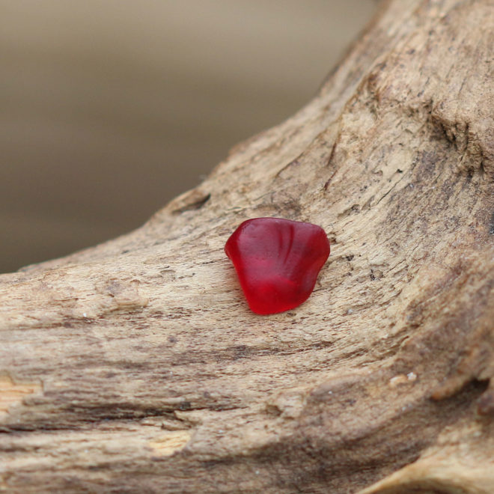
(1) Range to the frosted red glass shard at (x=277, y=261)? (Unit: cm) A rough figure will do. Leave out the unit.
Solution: 10
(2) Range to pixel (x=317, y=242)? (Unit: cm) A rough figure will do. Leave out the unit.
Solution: 10
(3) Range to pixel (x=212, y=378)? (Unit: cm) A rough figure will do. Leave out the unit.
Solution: 10
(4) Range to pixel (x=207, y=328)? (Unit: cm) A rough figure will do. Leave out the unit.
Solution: 10
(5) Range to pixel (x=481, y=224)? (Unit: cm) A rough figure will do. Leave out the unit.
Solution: 10
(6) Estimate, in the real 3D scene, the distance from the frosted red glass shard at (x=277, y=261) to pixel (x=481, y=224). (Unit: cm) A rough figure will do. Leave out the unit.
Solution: 3
